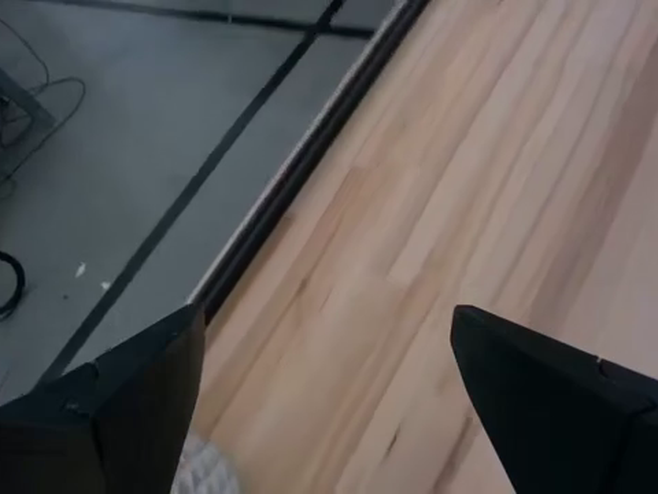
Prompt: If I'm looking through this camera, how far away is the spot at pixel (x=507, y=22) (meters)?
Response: Approx. 0.53m

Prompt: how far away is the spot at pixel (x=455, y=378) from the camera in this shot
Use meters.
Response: Approx. 0.35m

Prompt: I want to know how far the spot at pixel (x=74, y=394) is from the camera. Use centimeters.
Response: Approx. 6cm

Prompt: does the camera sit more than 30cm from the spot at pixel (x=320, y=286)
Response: Yep

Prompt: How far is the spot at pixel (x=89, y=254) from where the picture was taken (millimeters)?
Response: Approx. 1734mm

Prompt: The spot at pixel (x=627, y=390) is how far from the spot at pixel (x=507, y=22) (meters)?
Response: Approx. 0.57m

